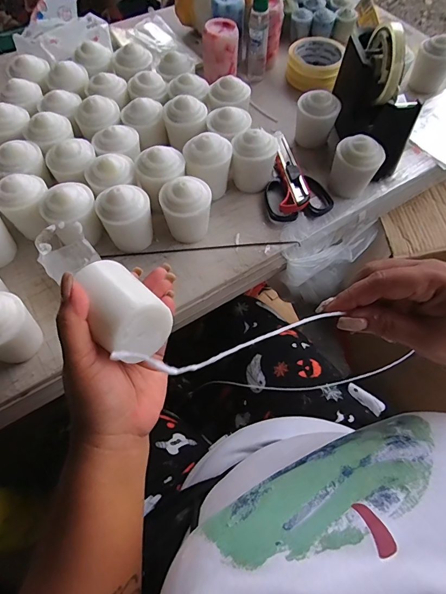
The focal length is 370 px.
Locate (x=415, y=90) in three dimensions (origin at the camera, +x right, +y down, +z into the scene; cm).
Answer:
(31.7, -34.1, 60.8)

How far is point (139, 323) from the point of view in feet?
0.82

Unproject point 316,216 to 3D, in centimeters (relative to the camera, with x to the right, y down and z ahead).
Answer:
(11.8, -10.2, 46.8)

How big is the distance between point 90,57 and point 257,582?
25.23 inches

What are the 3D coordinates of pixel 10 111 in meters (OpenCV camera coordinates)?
(-0.266, -0.232, 0.460)

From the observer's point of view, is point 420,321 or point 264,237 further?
point 264,237

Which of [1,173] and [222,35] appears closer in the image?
[1,173]

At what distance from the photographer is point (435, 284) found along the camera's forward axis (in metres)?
0.24

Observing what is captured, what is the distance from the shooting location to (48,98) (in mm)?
488

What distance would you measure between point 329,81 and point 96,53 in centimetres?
36.7

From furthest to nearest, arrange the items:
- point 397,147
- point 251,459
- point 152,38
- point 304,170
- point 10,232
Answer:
point 152,38, point 304,170, point 397,147, point 10,232, point 251,459

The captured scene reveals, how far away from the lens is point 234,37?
0.52 m

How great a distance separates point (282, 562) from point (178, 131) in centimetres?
46.9

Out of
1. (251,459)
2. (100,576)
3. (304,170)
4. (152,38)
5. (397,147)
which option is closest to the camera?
(100,576)

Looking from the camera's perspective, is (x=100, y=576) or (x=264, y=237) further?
(x=264, y=237)

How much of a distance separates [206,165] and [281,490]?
348 millimetres

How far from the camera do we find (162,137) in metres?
0.50

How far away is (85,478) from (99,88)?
1.610ft

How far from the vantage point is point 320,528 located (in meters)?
0.21

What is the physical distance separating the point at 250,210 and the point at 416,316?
270 mm

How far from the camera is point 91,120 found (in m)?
0.47

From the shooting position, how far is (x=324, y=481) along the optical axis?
0.24 meters

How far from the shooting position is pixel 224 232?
0.46 metres
